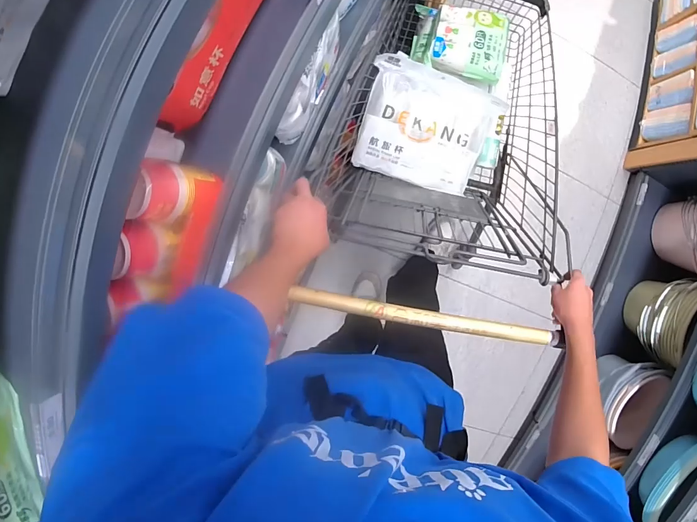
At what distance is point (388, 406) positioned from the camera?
1.764 feet

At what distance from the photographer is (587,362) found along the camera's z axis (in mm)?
490

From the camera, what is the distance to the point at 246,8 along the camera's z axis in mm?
462

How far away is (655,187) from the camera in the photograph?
1292 mm

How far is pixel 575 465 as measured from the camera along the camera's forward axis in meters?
0.371

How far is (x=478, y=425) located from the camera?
177.1 cm

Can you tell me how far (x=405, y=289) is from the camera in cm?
137.7

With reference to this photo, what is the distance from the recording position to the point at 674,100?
112.2 centimetres

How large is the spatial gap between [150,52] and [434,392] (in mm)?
679

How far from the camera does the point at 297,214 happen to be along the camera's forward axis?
623mm

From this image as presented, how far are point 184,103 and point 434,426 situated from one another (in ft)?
1.977

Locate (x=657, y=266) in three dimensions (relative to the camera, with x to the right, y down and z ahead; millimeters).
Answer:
(1438, 42, 1407)

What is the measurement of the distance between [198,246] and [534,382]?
66.07 inches

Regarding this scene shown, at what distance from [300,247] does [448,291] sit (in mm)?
1143

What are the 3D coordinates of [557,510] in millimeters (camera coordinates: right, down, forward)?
(186, 240, 271)

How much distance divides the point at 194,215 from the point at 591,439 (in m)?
0.622

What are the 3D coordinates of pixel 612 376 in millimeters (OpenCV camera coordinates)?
(1068, 498, 1285)
